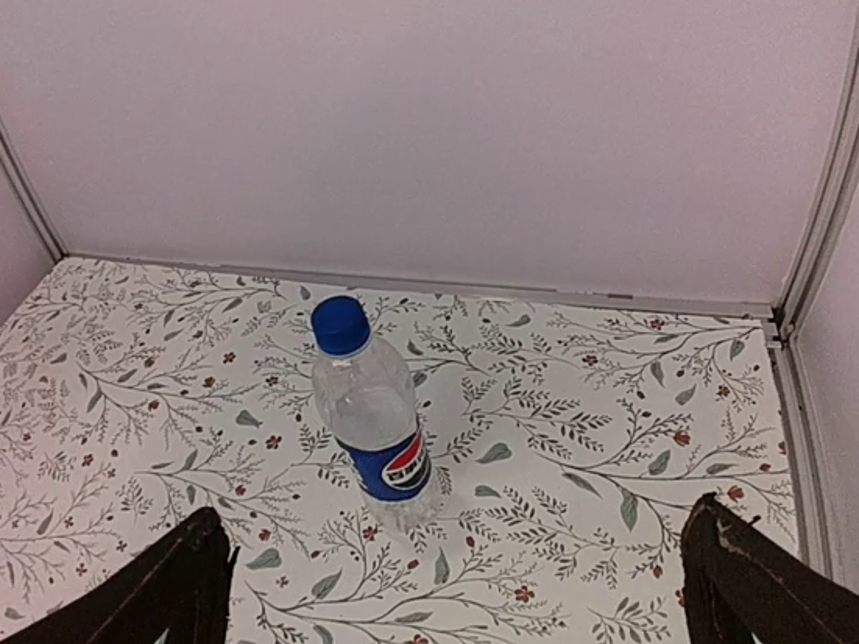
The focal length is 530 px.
The side of the gripper that the blue cap is on is the left.
Distance from the claw tips to the small bottle is estimated at 8.1 inches.
Moving straight along its axis, the tool tip reaches the level of the blue cap after 6.8 inches.
